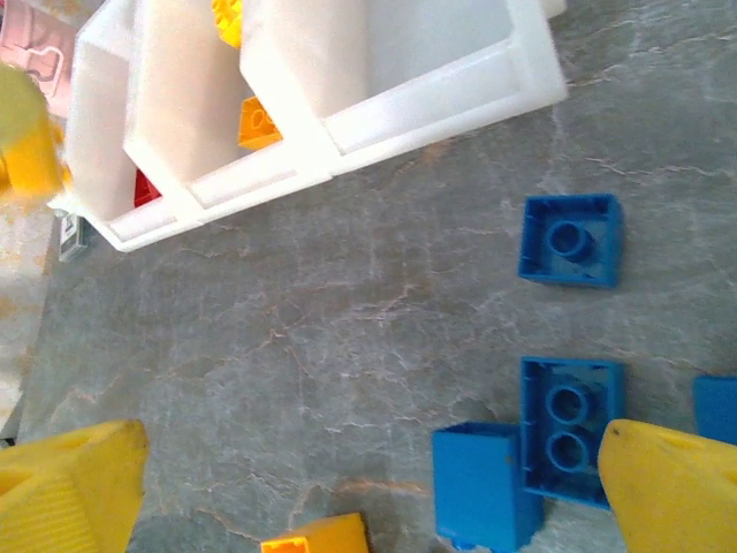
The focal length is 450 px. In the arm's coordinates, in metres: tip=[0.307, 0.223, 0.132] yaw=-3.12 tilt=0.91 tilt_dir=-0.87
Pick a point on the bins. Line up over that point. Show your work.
Bins: pixel (426, 101)
Spot straight below the gripper: (534, 409)
Error right in the image: about -0.028 m
Error up in the image: about 0.126 m
Image right, in the arm's axes = (cos(yaw), sin(yaw)) = (cos(-3.12), sin(-3.12)) = (-1.000, -0.022)
Image up, in the arm's axes = (-sin(yaw), cos(yaw)) = (0.022, -1.000)
Move = error right * image right + error up * image up = -0.028 * (-1.000, -0.022) + 0.126 * (0.022, -1.000) = (0.031, -0.125) m
New position = tip + move = (0.307, 0.223) + (0.031, -0.125) = (0.338, 0.098) m
Distance to move = sqrt(0.031^2 + (-0.125)^2) = 0.129 m
Lined up before the move (within 0.02 m)? 0.129 >= 0.02, so no
